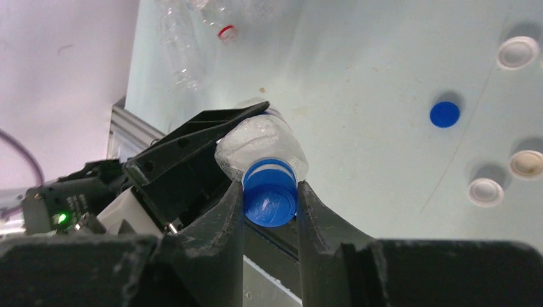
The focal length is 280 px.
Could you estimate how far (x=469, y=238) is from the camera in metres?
0.316

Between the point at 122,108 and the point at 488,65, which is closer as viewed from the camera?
the point at 488,65

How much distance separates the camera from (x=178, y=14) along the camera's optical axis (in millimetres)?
509

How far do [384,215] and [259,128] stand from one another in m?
0.251

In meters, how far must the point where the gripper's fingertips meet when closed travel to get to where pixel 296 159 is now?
0.057

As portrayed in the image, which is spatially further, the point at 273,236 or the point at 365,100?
the point at 273,236

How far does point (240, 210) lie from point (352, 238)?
0.145 ft

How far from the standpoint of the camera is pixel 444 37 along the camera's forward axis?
31.0 centimetres

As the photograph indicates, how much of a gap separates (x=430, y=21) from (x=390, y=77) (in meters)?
0.073

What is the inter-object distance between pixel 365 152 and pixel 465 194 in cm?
12.2

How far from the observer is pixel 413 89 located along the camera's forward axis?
333mm

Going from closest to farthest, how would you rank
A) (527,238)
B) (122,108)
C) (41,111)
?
(527,238) < (41,111) < (122,108)

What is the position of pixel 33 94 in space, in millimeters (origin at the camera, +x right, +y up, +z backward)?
(-500, 123, -567)

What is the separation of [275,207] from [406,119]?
274 millimetres

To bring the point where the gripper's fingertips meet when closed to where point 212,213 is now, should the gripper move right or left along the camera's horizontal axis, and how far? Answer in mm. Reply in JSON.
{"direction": "left", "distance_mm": 21}

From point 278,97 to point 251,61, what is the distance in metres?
0.082

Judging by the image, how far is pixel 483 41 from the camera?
0.292 m

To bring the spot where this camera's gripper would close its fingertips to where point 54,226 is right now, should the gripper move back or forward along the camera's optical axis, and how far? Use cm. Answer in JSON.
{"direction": "forward", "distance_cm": 8.0}

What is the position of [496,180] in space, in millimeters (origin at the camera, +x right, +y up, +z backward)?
(243, -29, -297)

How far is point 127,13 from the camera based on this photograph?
2.098 feet

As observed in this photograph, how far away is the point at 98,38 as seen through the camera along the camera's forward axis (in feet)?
2.025

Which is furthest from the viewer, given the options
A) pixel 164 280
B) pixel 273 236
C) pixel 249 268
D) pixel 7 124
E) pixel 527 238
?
pixel 7 124

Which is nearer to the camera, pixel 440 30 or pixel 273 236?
pixel 440 30

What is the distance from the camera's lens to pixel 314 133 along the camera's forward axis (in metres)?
0.410

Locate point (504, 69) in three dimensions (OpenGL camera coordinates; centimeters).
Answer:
(24.0, 8.8, -28.4)

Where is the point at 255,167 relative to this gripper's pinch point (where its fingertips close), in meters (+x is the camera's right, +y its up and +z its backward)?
(-0.009, 0.011, 0.006)

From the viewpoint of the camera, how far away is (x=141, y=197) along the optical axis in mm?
227
